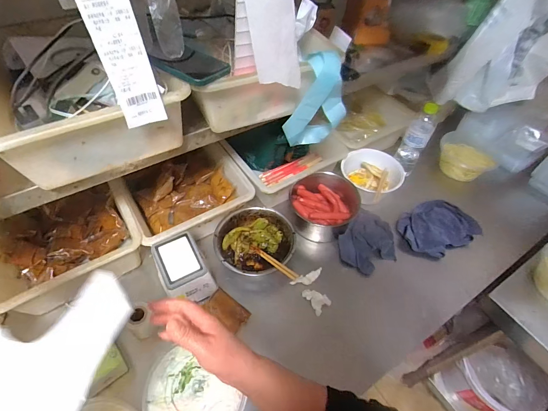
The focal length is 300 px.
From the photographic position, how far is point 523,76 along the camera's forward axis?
877 millimetres

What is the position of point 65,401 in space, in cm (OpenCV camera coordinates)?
(-17.0, 15.9, 24.7)

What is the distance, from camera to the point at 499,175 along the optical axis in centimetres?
94.3

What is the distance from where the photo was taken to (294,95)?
0.574 m

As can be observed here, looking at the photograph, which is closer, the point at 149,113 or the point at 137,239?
the point at 149,113

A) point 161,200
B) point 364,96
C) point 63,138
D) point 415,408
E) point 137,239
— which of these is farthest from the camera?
point 415,408

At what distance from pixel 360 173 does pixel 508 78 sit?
48.2 cm

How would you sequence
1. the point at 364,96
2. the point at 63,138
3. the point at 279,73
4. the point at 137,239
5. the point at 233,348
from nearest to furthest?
the point at 233,348 → the point at 63,138 → the point at 279,73 → the point at 137,239 → the point at 364,96

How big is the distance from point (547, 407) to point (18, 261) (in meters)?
1.466

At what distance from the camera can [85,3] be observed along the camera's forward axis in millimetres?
339

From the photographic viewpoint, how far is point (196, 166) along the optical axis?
0.836 meters

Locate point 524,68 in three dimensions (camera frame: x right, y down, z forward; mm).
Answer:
(715, -390, 867)

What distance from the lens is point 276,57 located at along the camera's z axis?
45.4 cm

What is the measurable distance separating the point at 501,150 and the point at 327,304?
2.513 ft

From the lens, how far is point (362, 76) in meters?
0.737

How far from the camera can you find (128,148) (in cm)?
47.7

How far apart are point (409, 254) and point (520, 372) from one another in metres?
0.596

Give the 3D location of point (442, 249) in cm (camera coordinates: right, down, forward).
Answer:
(41.7, 11.0, 75.3)

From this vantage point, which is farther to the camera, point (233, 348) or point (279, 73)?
point (279, 73)

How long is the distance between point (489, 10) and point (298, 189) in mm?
702

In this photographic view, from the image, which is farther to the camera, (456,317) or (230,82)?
(456,317)

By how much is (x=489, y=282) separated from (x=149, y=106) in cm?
81.0

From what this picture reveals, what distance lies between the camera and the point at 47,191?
47.7cm
